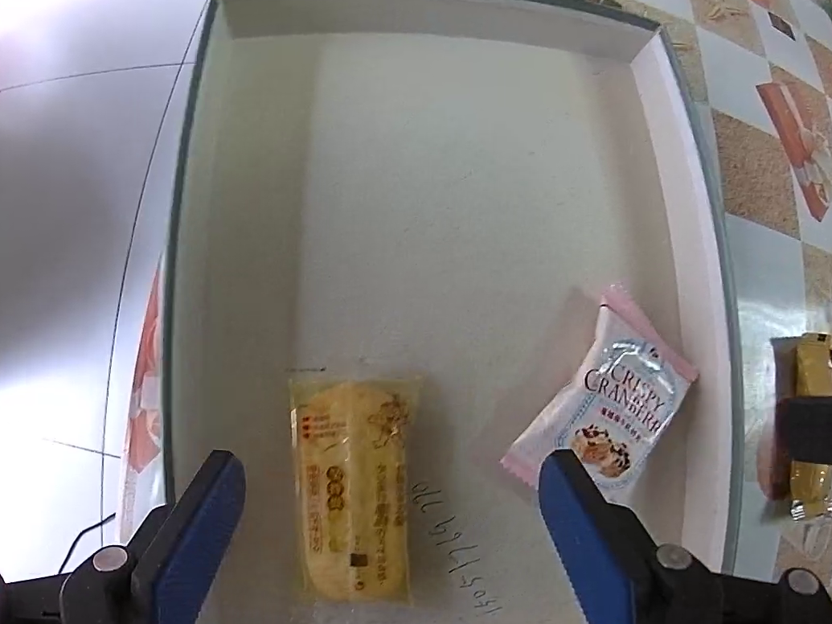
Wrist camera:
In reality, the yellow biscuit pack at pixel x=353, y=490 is 3.6 centimeters wide.
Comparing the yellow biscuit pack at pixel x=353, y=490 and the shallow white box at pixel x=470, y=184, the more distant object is the shallow white box.
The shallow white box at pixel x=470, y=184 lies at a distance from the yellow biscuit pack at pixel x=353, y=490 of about 12.2 centimeters.
